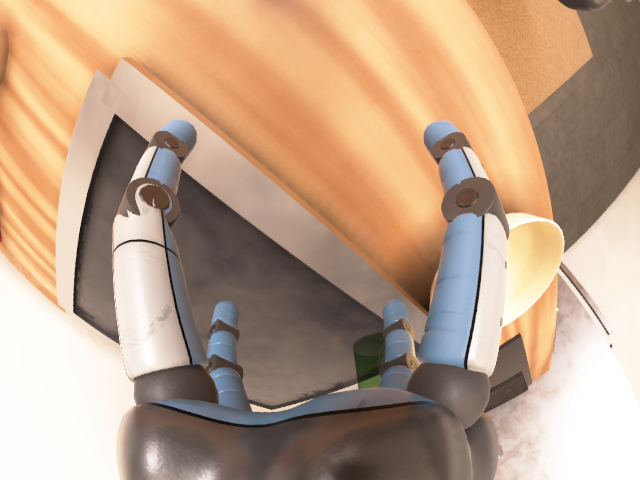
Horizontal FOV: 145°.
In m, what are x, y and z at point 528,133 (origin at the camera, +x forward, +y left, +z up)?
(0.176, -0.208, 0.106)

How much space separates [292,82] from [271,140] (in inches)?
1.92

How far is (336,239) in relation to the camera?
21.2 centimetres

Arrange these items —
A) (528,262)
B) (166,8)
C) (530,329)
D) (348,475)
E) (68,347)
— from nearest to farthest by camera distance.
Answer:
(348,475), (166,8), (528,262), (68,347), (530,329)

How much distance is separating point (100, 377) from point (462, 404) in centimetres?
63.0

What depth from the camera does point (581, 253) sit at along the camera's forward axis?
1.382 meters

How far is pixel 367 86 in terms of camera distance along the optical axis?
0.533 ft

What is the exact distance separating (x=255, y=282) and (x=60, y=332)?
0.512 metres

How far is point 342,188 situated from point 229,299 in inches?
6.86

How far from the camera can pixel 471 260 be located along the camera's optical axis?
0.051 metres

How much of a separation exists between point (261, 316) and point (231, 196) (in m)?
0.162

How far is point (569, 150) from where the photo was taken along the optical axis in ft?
3.285

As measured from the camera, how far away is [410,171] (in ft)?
0.671

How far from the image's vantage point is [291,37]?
13.9 centimetres

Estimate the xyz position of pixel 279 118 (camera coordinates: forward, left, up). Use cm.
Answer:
(17.6, 3.1, 9.2)

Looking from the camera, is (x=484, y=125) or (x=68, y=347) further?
(x=68, y=347)

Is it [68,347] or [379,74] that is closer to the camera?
[379,74]

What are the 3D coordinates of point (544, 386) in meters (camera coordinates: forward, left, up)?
(0.729, -1.089, -0.711)

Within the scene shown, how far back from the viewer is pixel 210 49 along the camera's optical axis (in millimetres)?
138

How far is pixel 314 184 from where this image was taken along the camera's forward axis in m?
0.210

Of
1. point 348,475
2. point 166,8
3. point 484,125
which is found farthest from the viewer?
point 484,125

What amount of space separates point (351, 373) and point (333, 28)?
46.3 centimetres
